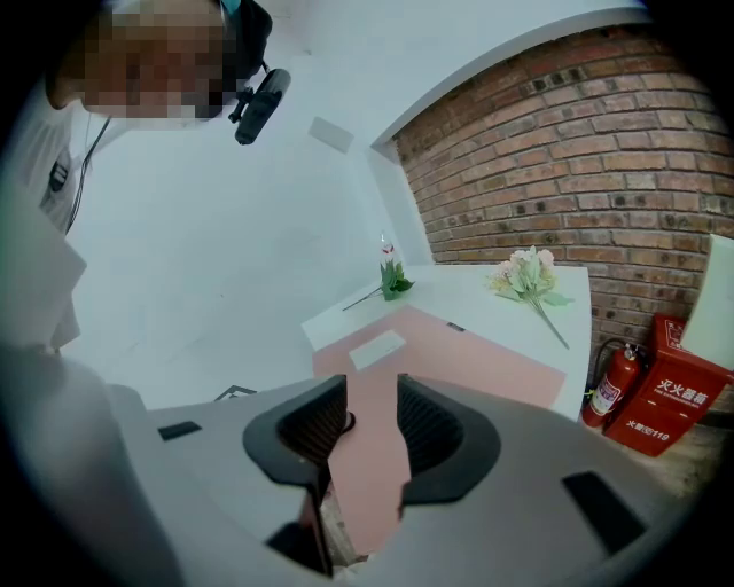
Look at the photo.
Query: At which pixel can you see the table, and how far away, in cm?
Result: x=459, y=292, 46.8 centimeters
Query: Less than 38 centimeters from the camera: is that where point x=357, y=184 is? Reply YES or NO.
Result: NO
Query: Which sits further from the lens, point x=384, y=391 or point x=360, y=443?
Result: point x=384, y=391
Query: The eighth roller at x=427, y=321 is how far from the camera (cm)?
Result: not in view
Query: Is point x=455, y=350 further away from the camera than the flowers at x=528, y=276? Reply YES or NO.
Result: NO
